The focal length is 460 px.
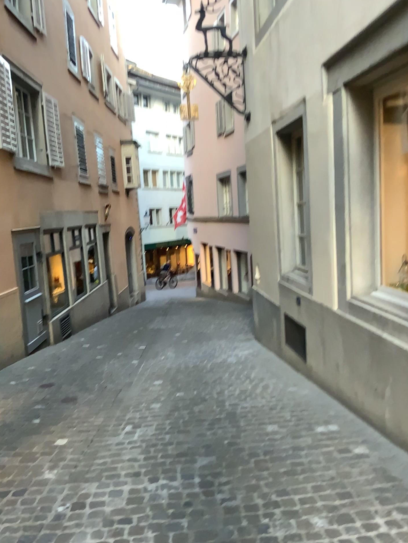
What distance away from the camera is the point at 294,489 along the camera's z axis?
2600mm

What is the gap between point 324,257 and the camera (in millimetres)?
4088

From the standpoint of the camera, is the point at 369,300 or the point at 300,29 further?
the point at 300,29

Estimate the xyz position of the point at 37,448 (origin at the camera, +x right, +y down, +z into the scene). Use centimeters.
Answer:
(-126, 135, 348)

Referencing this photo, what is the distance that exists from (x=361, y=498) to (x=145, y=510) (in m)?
1.16

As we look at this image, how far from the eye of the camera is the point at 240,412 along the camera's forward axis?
3.99 metres

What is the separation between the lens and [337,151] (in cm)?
368

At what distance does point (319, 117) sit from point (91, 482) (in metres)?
3.33

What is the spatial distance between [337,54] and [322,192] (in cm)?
109

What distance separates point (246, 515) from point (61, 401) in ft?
9.48

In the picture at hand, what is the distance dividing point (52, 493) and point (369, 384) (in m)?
2.30

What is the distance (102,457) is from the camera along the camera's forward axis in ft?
10.7

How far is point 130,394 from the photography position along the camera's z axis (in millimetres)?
4819

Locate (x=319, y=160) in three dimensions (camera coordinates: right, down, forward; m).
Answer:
(1.02, -0.98, 4.01)

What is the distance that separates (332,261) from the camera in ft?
12.8

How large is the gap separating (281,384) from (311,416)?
953 millimetres

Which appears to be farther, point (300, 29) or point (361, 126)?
point (300, 29)

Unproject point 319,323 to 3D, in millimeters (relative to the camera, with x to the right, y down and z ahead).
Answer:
(1118, 505, 4415)

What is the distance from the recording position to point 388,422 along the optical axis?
3143mm

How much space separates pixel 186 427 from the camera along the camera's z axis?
374 cm
